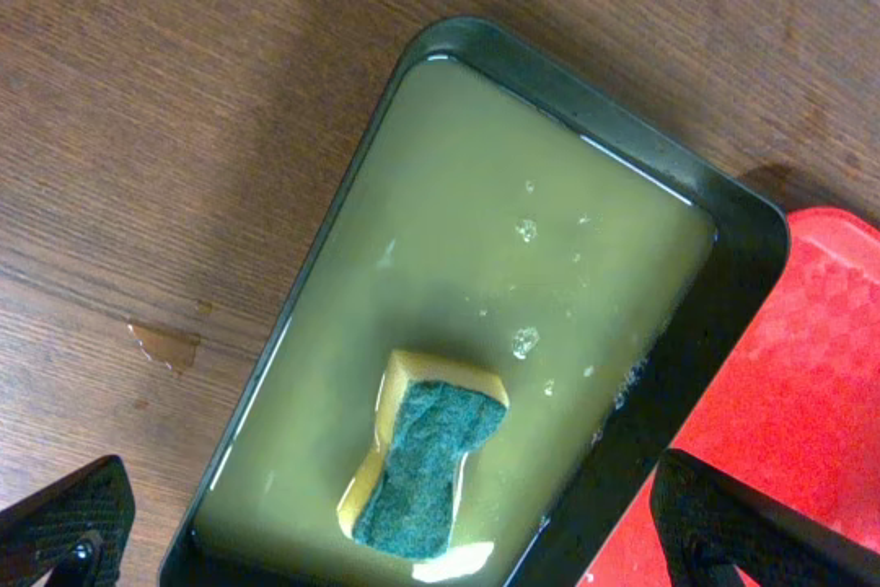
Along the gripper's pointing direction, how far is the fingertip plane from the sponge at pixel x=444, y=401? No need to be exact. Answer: 0.12m
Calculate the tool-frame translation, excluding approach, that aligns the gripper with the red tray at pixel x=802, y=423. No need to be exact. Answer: 0.24m to the right, then 0.13m down
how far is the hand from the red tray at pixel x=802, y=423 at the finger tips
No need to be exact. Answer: 0.32m
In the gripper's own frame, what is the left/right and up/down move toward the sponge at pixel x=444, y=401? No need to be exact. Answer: 0.02m to the right, then 0.07m down
